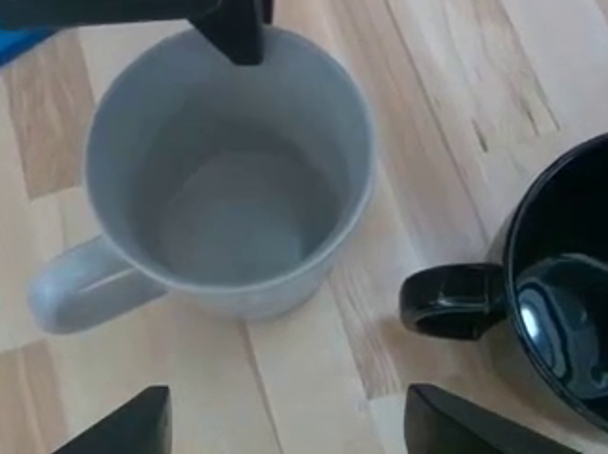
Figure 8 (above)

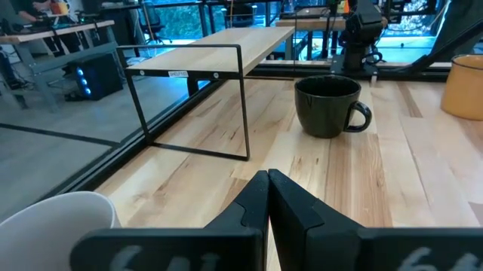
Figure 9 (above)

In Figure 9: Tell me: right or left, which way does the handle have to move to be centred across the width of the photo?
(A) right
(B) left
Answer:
B
